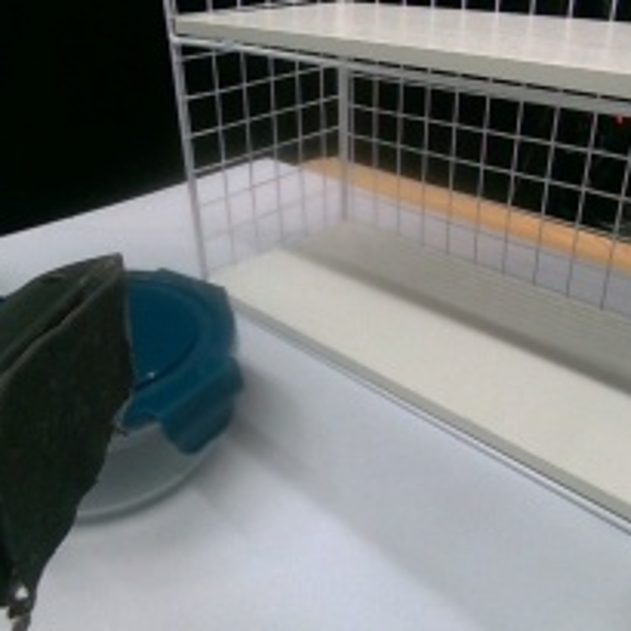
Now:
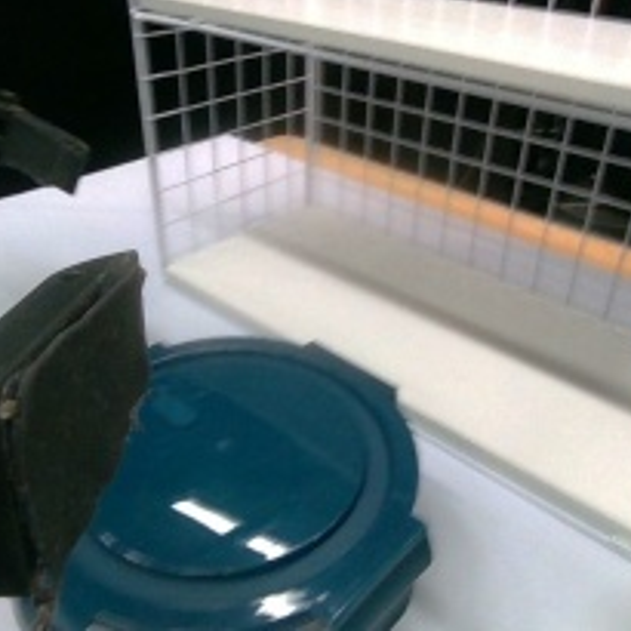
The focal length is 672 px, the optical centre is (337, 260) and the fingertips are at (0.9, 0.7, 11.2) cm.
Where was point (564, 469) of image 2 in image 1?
[596, 466]
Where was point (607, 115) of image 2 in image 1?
out of view
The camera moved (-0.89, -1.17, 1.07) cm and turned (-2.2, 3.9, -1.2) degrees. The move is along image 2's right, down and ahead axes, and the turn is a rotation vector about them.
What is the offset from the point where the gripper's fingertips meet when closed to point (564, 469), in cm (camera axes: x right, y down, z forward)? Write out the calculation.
In image 1: (596, 466)
Lens distortion: small
Without the rotation = (596, 466) rotated by (2.2, -3.9, 1.2) degrees = (538, 438)
Disparity in y = 438 - 469 = -31 px
Pixels from centre = 438 - 260 = 178 px
Depth = (focal length * move down - pixels from centre * move ahead) / disparity = (672 * (-1.17) - 178 * 1.07) / (-31) = (-786.24 - 190.46) / (-31) = -976.7 / (-31) = 31.5 cm
Right of the camera = (x - centre x) * depth / focal length = (564 - 337) * 31.5 / 672 = 10.6 cm
Down from the camera = (y - centre y) * depth / focal length = (469 - 260) * 31.5 / 672 = 9.8 cm
Offset = (right, down, depth) - fingertips = (10.6, 9.8, 31.5) - (0.9, 0.7, 11.2) = (9.7, 9.1, 20.3) cm
If I closed now, would that point be between the fingertips? no
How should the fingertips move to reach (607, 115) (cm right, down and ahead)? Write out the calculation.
In image 1: out of view, so can't triangulate
Depth by eye ≈ 24.5 cm
Right of the camera = (x - centre x) * depth / focal length = (607 - 337) * 24.5 / 672 = 9.8 cm
Down from the camera = (y - centre y) * depth / focal length = (115 - 260) * 24.5 / 672 = -5.3 cm
Offset = (right, down, depth) - fingertips = (9.8, -5.3, 24.5) - (0.9, 0.7, 11.2) = (8.9, -6.0, 13.3) cm
If I closed now, would that point be between the fingertips? no
